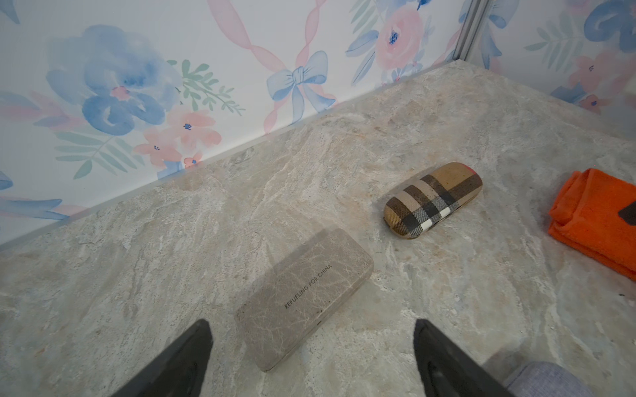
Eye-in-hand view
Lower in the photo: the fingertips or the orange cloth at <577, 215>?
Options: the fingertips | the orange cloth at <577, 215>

the fingertips

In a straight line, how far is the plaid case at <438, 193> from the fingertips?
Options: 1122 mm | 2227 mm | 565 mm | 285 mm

285 mm

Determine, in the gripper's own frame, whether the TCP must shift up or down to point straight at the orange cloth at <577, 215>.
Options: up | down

down

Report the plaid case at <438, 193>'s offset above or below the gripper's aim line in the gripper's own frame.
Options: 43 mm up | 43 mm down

43 mm down

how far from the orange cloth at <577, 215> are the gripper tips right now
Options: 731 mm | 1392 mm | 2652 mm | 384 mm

384 mm

